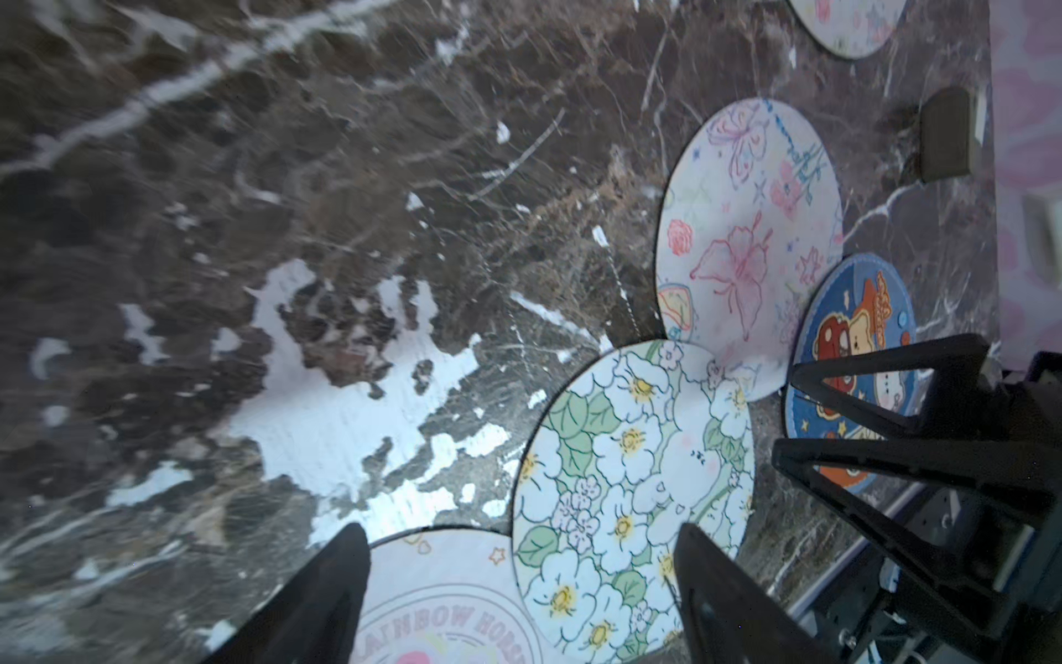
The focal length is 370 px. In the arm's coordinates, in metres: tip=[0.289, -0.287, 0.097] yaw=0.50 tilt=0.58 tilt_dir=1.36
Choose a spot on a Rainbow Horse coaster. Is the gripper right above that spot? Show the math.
Rainbow Horse coaster: pixel (454, 608)
Spot straight below the gripper: (447, 439)
Error right in the image ≈ 0.004 m
Error up in the image ≈ -0.078 m
Image right, in the arm's axes = (cos(yaw), sin(yaw)) = (cos(0.50), sin(0.50)) = (0.878, 0.479)
Image up, in the arm's axes = (-sin(yaw), cos(yaw)) = (-0.479, 0.878)
Move = error right × image right + error up × image up = 0.004 × (0.878, 0.479) + (-0.078) × (-0.479, 0.878) = (0.041, -0.067) m
Goal = tip + move = (0.289, -0.287) + (0.041, -0.067) = (0.330, -0.354) m
Length of the move = √(0.041² + (-0.067)²) = 0.079 m
Lined up (within 0.02 m)? 0.079 ≥ 0.02, so no
